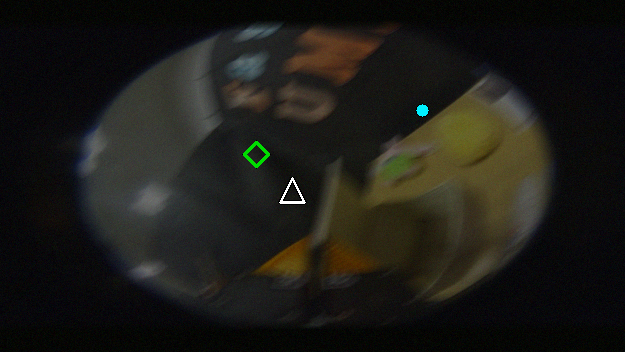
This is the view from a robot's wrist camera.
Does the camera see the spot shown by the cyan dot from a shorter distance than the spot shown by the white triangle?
yes

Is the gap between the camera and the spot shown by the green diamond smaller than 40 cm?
no

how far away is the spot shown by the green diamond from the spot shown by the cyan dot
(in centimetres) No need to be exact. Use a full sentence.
The vector from the spot shown by the cyan dot to the spot shown by the green diamond has a length of 103 cm.

